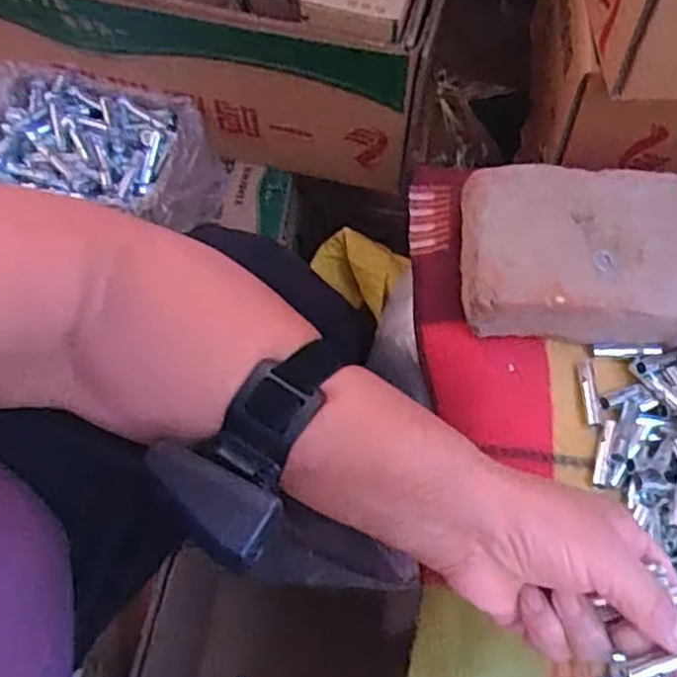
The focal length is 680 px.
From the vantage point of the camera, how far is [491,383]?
43.3 centimetres

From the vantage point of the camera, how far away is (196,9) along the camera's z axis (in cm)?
53.3

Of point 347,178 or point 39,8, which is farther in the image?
point 347,178

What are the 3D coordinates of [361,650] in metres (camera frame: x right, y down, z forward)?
(0.028, 0.346, 0.765)

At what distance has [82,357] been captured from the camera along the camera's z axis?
34.0 cm

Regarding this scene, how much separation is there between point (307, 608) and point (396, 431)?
1.843 feet

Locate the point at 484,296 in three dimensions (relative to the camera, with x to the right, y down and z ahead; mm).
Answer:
(91, -26, 415)

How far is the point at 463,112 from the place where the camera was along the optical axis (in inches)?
44.82

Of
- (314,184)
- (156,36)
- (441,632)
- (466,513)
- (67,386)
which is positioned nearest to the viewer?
(466,513)

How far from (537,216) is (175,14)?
1.084 feet

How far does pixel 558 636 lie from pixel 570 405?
0.510 feet

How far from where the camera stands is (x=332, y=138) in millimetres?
616

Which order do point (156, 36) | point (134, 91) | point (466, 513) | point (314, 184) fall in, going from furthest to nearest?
point (314, 184), point (134, 91), point (156, 36), point (466, 513)

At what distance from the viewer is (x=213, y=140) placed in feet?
2.18

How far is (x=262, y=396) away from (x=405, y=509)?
8.6cm

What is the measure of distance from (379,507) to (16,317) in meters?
0.19

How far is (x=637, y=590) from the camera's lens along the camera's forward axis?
0.29 meters

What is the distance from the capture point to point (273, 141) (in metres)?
0.65

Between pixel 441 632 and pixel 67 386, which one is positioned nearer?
pixel 67 386

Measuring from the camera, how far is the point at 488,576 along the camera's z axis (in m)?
0.32

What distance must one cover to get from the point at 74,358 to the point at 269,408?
0.10 meters

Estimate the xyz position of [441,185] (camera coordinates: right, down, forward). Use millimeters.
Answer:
(80, -118, 516)

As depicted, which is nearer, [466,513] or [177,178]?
[466,513]
